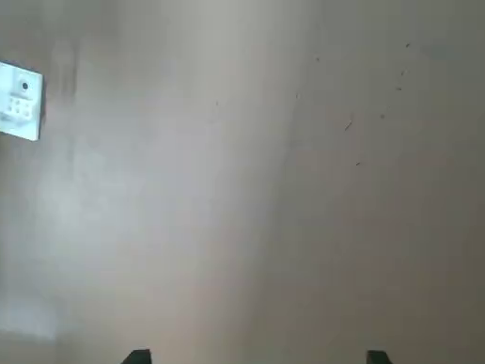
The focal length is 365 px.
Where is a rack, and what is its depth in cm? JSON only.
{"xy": [9, 107], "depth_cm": 53.7}
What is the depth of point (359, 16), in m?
0.484
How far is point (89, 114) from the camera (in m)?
0.542
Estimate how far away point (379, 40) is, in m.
0.491
